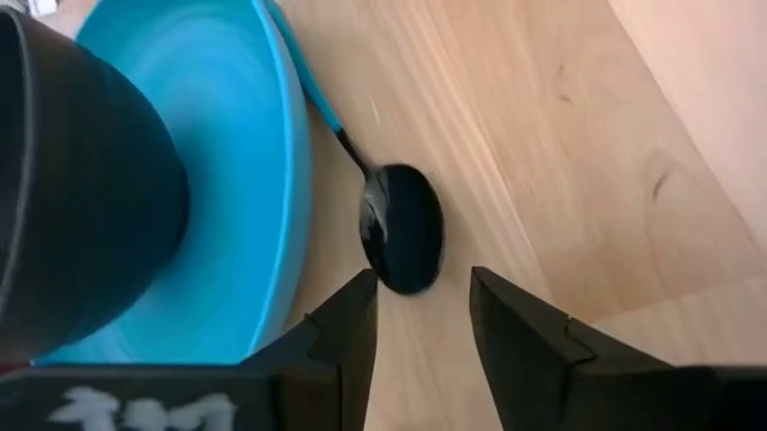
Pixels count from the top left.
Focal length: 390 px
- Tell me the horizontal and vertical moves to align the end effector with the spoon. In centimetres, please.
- That's 0.5 cm left and 1.5 cm up.
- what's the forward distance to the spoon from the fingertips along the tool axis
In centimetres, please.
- 2.0 cm forward.
